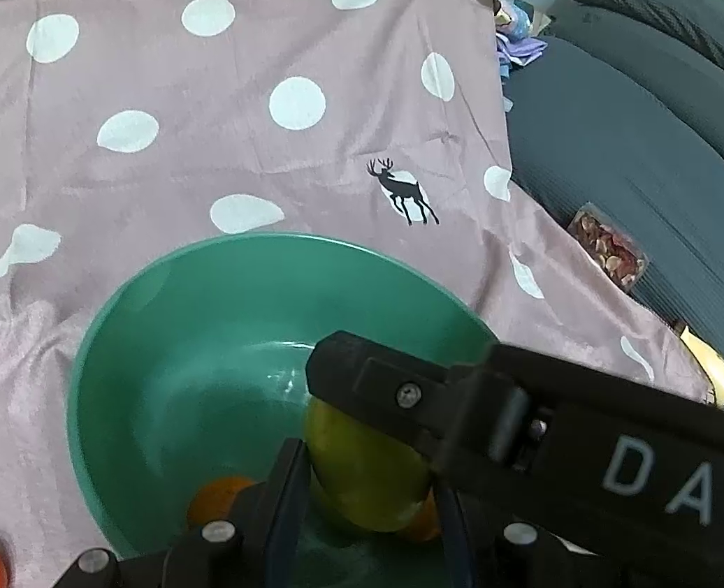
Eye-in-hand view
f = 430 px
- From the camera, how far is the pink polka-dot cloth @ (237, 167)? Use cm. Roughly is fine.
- 42 centimeters
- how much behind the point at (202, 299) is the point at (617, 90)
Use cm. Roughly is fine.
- 39 centimeters
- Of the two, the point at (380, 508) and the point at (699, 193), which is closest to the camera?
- The point at (380, 508)
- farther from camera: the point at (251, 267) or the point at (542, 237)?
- The point at (542, 237)
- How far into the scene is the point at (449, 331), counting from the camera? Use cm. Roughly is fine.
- 24 centimeters
